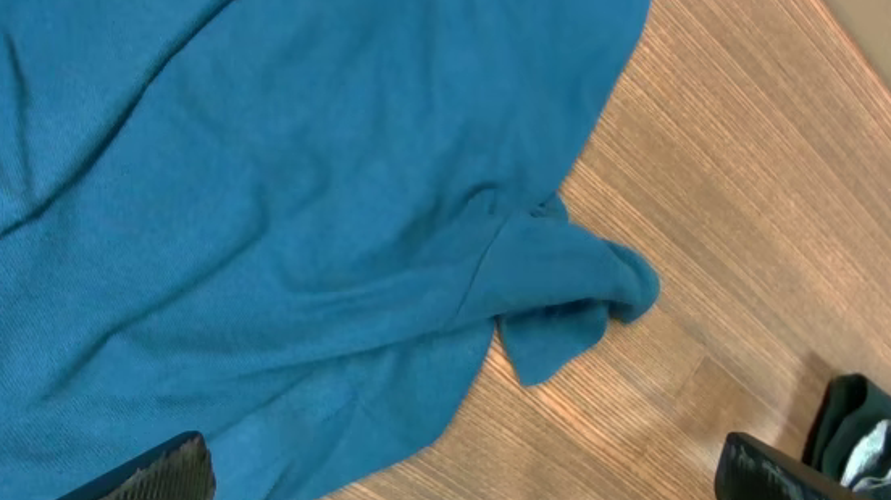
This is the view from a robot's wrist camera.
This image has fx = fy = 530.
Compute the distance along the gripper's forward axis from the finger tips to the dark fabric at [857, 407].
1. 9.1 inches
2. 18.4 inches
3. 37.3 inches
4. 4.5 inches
1
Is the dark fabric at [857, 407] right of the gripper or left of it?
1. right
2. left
1
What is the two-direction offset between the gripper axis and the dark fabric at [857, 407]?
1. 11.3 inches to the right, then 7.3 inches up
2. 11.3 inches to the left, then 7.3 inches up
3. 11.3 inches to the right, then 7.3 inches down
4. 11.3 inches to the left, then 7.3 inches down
3
